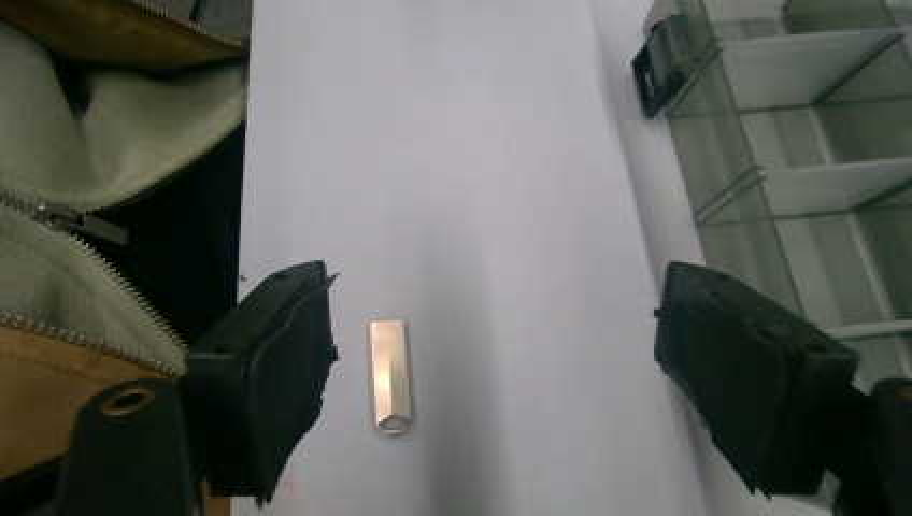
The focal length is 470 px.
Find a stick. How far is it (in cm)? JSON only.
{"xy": [390, 377], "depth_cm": 16.2}
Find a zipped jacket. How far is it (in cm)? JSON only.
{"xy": [95, 162], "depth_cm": 21.9}
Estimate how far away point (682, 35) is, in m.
0.165
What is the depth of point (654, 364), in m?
0.166
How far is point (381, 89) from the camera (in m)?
0.198
